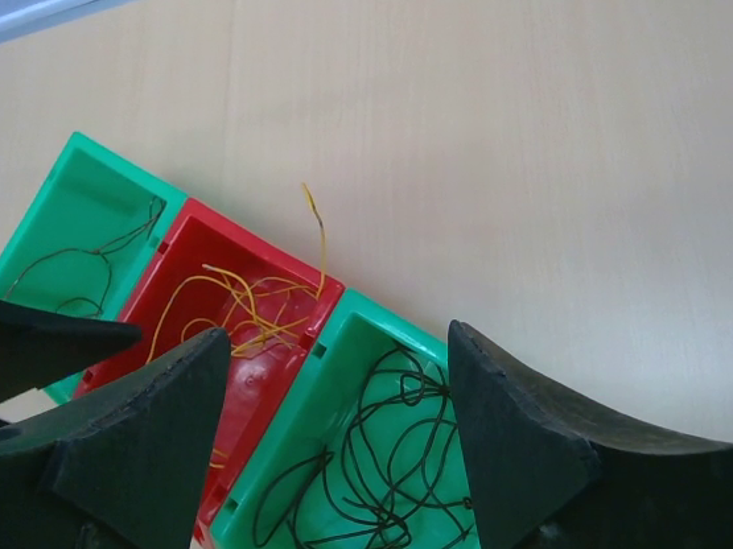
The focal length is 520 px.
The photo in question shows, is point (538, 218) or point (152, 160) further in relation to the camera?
point (152, 160)

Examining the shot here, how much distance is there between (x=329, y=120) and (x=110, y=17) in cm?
28.2

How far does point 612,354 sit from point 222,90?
1.151ft

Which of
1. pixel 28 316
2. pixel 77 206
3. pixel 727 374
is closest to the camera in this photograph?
pixel 28 316

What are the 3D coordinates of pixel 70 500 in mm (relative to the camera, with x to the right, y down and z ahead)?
(-39, 30, 67)

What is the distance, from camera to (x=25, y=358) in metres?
0.229

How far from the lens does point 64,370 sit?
252mm

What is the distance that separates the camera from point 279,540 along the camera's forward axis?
307mm

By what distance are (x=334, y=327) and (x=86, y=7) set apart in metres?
0.473

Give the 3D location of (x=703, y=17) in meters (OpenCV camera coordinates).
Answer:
(0.207, -0.158, 0.320)

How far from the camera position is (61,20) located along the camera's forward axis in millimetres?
523

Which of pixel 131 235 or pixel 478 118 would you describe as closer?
pixel 478 118

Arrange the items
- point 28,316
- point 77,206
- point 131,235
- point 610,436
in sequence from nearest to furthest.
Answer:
point 610,436, point 28,316, point 77,206, point 131,235

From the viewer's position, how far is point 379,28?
1.291ft

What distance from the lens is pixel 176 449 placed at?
10.5 cm

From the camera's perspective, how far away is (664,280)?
29.3 cm

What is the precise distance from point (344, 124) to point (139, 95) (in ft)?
0.678

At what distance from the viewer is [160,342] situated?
1.094ft

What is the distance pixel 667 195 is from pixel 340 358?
210mm

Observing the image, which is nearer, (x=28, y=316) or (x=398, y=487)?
(x=28, y=316)

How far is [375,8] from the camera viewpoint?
1.310 feet

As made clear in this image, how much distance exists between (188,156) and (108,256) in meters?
0.104

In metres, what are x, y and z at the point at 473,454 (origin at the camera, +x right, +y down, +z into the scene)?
(0.024, 0.041, 0.120)
